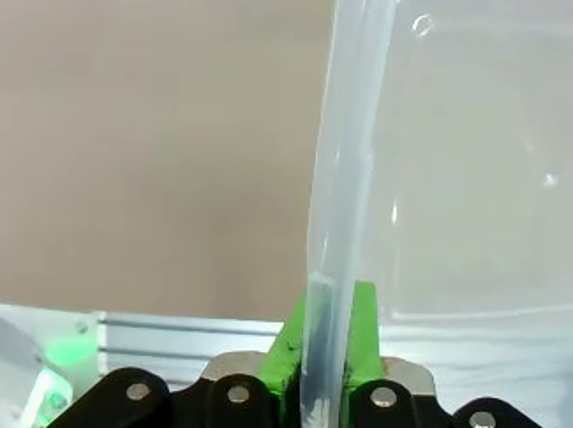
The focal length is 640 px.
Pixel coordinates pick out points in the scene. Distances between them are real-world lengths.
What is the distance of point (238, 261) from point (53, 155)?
0.141 metres

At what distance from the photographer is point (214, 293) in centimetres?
43.1

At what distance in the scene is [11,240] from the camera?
0.412 meters

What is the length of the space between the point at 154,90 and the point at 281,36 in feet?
0.283

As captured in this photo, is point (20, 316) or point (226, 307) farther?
point (20, 316)

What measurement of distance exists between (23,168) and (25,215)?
0.033 meters

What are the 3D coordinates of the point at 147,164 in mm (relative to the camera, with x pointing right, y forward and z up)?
(-89, 402, 31)

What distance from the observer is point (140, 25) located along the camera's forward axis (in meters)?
0.376

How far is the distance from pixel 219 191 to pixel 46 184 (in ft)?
0.379

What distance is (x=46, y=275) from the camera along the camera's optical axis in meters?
0.421

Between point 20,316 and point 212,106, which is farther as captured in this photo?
point 20,316

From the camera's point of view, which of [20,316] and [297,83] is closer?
[297,83]

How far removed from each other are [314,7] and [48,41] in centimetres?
17.0

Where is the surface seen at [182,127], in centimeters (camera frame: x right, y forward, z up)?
(-6.6, 39.7, 5.4)

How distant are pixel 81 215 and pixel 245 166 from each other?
4.51 inches

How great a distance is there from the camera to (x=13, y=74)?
0.380m

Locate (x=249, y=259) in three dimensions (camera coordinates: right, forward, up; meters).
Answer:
(-0.025, 0.426, -0.031)

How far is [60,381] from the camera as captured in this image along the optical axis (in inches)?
23.33

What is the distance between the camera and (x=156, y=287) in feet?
1.403

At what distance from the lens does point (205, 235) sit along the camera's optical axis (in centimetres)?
41.9

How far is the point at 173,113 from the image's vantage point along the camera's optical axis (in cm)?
39.4
